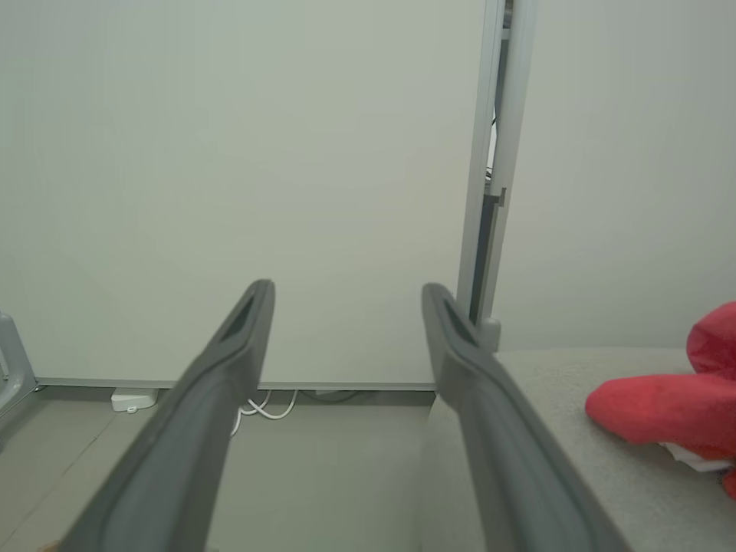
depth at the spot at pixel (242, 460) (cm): 72
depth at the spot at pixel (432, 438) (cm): 46
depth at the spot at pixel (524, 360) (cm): 45
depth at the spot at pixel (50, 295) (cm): 73
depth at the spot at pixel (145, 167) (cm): 65
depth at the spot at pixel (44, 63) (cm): 58
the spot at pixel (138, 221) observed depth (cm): 68
